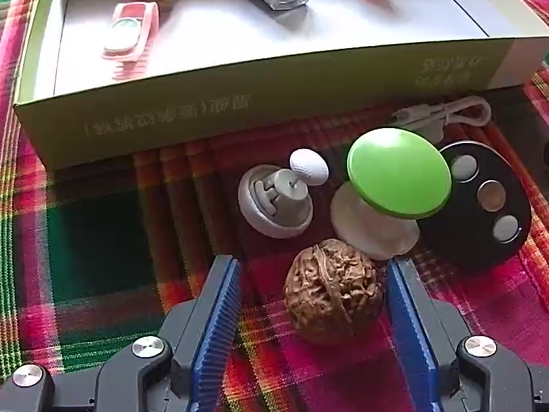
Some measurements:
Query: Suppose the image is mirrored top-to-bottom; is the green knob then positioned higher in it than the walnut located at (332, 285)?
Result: no
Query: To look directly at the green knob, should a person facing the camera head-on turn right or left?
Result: left
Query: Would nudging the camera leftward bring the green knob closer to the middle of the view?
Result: no
